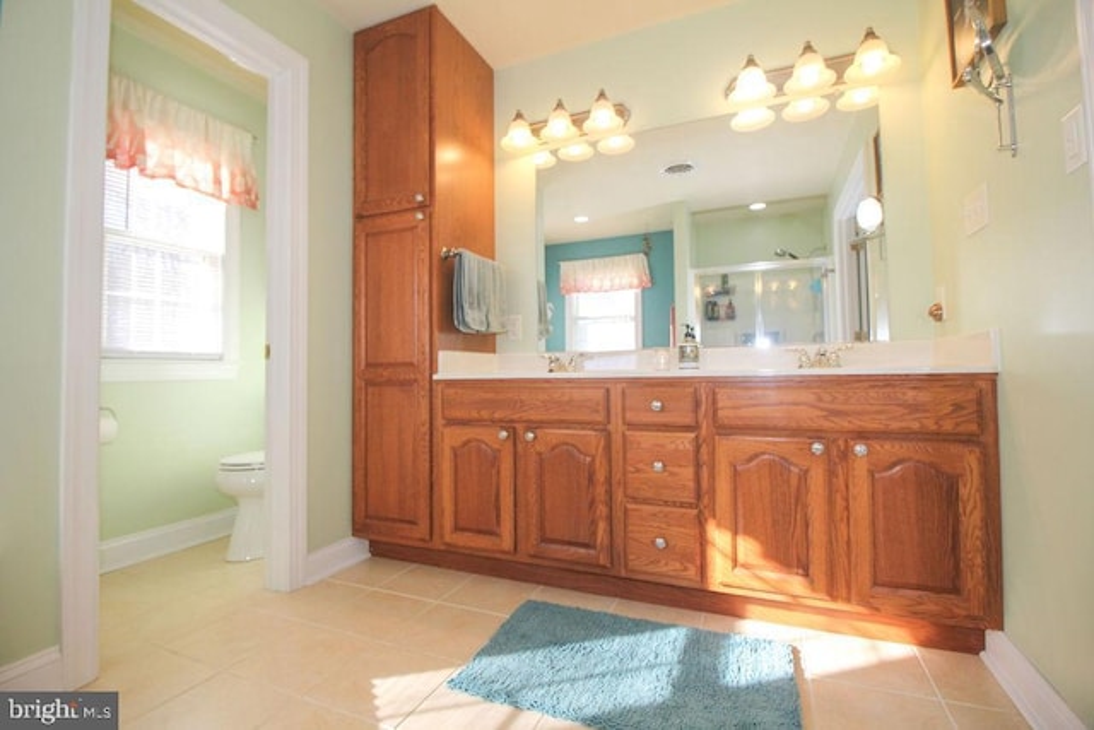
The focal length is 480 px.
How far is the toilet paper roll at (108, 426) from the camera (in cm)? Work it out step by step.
Edges: (107, 408), (108, 443)
Real size ≈ 14.9 cm
Size in the image = √((108 − 107)² + (443 − 408)²) = 35 px
Distance from the camera = focal length × real size ÷ size in the image = 480 × 14.9 ÷ 35 = 204.3 cm
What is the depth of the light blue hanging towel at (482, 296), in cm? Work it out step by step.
Edges: (469, 250), (469, 333)
Real size ≈ 38.8 cm
Size in the image = 333 − 250 = 83 px
Distance from the camera = focal length × real size ÷ size in the image = 480 × 38.8 ÷ 83 = 224.4 cm
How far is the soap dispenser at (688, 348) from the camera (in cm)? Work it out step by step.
Edges: (688, 323), (688, 368)
Real size ≈ 19.3 cm
Size in the image = 368 − 323 = 45 px
Distance from the camera = focal length × real size ÷ size in the image = 480 × 19.3 ÷ 45 = 205.9 cm
